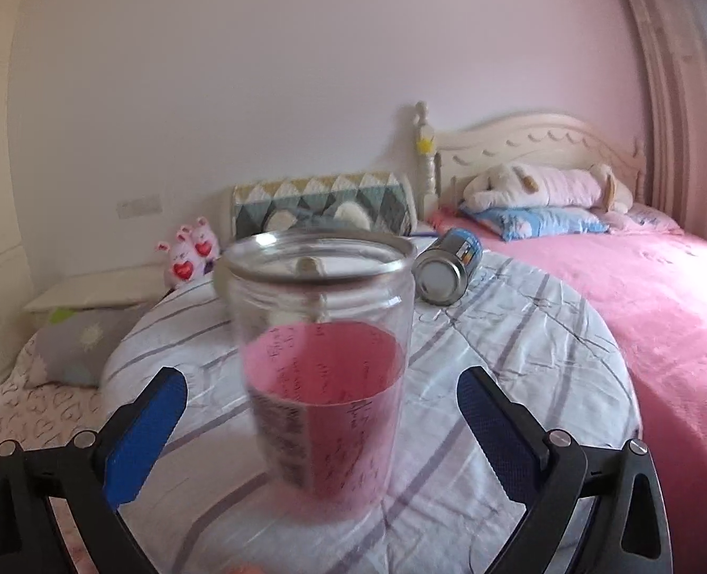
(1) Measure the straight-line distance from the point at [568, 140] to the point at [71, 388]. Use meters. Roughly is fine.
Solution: 2.5 m.
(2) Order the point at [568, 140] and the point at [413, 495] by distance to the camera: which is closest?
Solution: The point at [413, 495].
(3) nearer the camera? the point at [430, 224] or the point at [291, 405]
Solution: The point at [291, 405].
